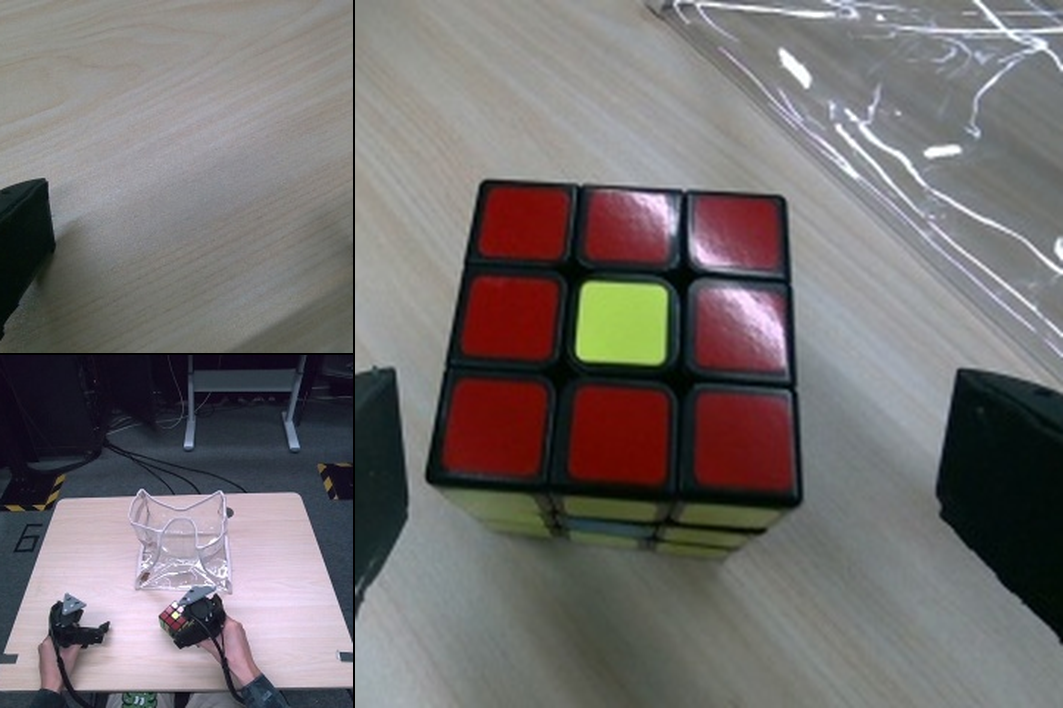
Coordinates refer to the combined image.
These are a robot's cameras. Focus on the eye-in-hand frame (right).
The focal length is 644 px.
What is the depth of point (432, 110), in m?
0.197
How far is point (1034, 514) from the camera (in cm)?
7.9
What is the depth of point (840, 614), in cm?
13.9
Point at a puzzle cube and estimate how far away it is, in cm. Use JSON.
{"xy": [619, 346], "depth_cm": 10.1}
